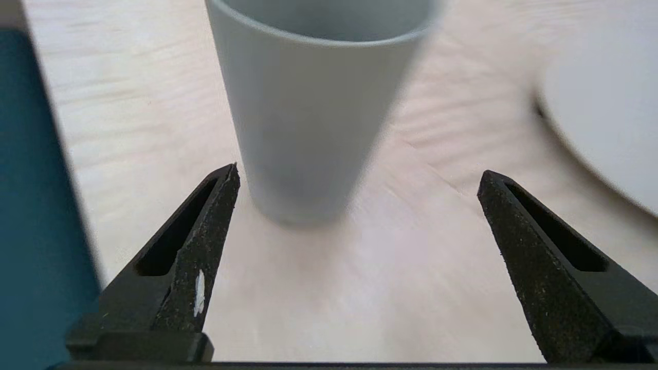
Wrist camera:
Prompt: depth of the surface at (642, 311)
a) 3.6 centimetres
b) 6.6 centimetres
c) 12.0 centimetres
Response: b

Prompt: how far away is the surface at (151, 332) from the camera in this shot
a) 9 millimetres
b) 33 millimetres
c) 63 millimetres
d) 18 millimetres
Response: c

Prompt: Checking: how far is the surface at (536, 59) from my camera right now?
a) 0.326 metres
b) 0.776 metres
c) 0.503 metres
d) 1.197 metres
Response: a

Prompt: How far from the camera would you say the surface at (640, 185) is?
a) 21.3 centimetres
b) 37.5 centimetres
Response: a

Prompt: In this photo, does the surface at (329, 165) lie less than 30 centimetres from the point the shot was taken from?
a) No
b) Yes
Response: b

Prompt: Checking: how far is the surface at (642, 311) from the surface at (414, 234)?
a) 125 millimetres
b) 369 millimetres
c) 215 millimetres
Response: a

